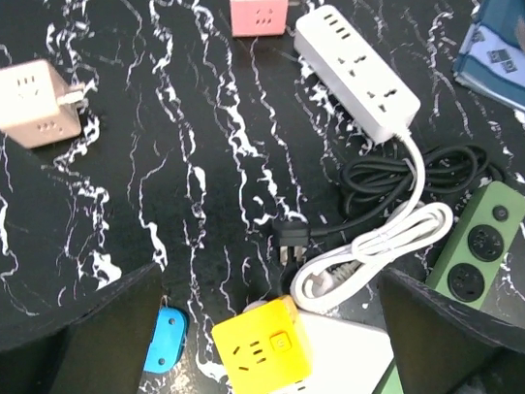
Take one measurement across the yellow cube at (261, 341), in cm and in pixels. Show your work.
True size ≈ 5.8 cm
Opposite edges: (249, 310), (280, 388)
Size in the image = √((280 - 249)² + (388 - 310)²) = 84 px
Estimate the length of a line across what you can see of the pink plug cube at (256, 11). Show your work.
True size ≈ 5.8 cm
Opposite edges: (231, 11), (286, 11)
Size in the image = 286 - 231 = 55 px
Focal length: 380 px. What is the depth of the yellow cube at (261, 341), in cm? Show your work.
Depth = focal length × true size / size in the image = 380 × 5.8 / 84 = 26.2 cm
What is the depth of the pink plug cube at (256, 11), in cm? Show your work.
Depth = focal length × true size / size in the image = 380 × 5.8 / 55 = 40.1 cm
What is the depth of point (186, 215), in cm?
38.1
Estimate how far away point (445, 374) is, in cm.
9.1
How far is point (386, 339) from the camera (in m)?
0.323
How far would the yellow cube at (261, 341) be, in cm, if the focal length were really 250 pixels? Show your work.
Depth = focal length × true size / size in the image = 250 × 5.8 / 84 = 17.3 cm
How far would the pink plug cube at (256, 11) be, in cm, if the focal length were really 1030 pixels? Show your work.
Depth = focal length × true size / size in the image = 1030 × 5.8 / 55 = 108.6 cm
